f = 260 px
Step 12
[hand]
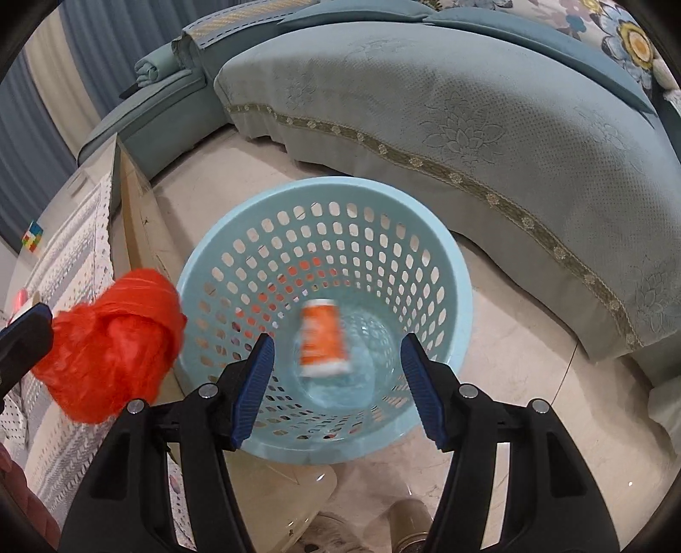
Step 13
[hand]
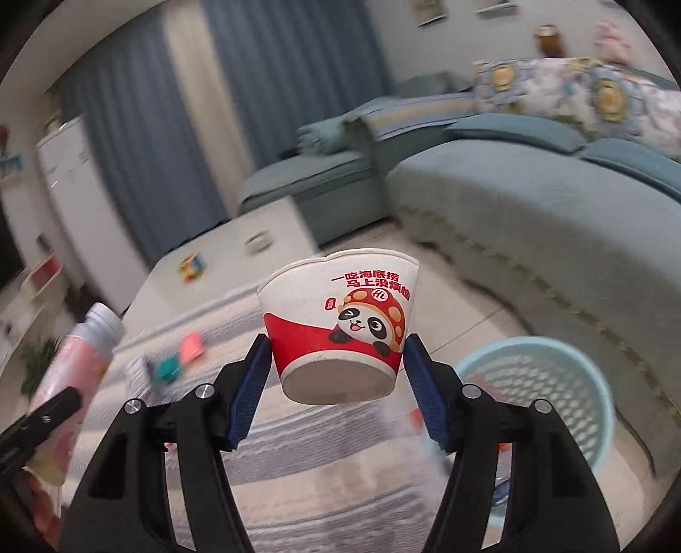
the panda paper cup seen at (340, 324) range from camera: 10.3 centimetres
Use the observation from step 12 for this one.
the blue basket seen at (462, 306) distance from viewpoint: 18.1 centimetres
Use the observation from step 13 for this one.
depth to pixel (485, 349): 32.3 centimetres
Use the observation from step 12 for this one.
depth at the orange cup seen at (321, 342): 38.3 centimetres
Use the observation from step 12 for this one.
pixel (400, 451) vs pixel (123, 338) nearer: pixel (123, 338)
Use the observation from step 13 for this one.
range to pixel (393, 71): 183.9 centimetres
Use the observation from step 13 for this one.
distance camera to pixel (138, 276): 167.4 centimetres
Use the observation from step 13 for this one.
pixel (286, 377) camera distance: 10.0 centimetres
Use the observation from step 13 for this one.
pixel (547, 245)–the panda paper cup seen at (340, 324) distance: 60.5 centimetres
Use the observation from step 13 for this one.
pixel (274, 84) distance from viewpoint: 169.5 centimetres
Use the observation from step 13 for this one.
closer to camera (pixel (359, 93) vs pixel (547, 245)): pixel (547, 245)
